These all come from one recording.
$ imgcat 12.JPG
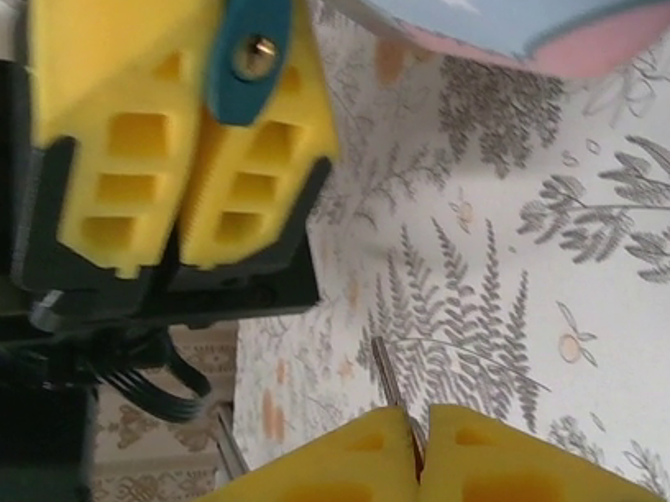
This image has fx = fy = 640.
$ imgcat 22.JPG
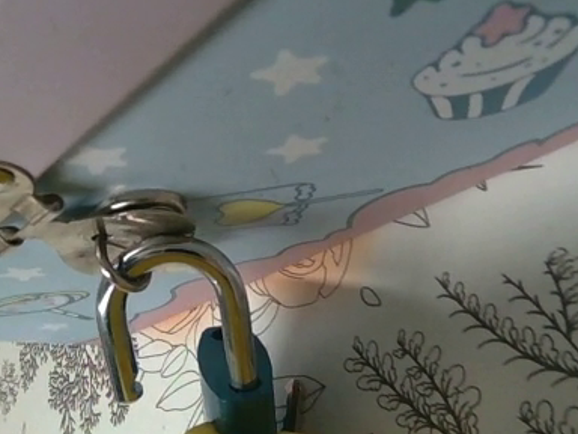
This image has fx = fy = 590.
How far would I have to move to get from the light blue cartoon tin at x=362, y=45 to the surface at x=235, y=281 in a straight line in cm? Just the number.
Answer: 3.9
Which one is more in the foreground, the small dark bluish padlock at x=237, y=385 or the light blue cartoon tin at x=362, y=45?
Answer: light blue cartoon tin
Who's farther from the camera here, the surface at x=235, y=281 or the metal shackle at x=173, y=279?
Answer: metal shackle at x=173, y=279
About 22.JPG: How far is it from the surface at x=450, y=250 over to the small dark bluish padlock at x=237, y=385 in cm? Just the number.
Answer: 3.9
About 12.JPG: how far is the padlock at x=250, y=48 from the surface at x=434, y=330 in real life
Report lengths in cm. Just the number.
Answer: 17.7
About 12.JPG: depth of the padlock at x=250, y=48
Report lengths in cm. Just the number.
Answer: 10.6
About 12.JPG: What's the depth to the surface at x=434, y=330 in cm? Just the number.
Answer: 26.1
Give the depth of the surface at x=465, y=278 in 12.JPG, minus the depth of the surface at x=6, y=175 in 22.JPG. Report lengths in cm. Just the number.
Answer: 17.4
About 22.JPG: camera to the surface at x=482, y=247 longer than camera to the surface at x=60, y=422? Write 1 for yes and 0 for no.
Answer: 0
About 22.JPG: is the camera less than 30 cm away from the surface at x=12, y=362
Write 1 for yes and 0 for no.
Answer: 1
